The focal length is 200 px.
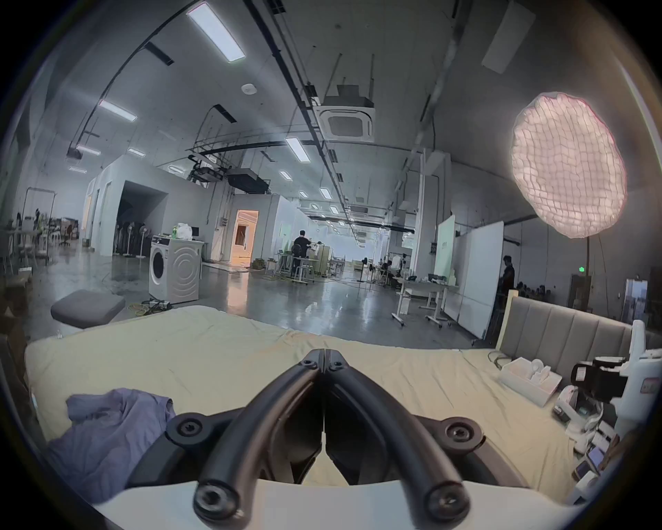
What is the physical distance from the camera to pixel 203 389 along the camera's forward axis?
0.404m

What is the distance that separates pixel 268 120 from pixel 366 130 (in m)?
2.990

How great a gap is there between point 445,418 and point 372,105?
3869mm

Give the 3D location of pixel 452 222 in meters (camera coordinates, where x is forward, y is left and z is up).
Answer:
(3.598, -2.571, 0.933)

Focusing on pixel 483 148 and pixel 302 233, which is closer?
pixel 483 148

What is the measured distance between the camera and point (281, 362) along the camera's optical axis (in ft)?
2.197

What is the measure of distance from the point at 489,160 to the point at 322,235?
22.145 feet

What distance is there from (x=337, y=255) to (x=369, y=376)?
6787mm

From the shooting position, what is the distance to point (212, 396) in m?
0.387

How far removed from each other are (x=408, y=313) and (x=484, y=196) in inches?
218.29

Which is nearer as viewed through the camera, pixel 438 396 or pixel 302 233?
pixel 438 396

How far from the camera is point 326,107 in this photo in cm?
252.5

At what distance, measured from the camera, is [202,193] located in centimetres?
635.7

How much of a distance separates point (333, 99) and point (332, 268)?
5.531m

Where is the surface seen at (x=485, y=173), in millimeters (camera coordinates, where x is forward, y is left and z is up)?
(5191, -5637, 3376)

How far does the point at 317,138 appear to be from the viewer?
4.057 m

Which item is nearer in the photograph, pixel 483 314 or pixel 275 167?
pixel 483 314

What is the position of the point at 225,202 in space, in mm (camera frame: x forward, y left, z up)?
(6857, 4230, 2557)

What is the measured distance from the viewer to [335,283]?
6.351m

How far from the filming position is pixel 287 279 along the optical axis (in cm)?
593.0

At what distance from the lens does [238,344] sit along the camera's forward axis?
728 mm

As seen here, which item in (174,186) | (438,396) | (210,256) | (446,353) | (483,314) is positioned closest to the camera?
(438,396)

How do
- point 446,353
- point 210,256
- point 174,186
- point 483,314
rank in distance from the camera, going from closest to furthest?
point 446,353 → point 483,314 → point 174,186 → point 210,256
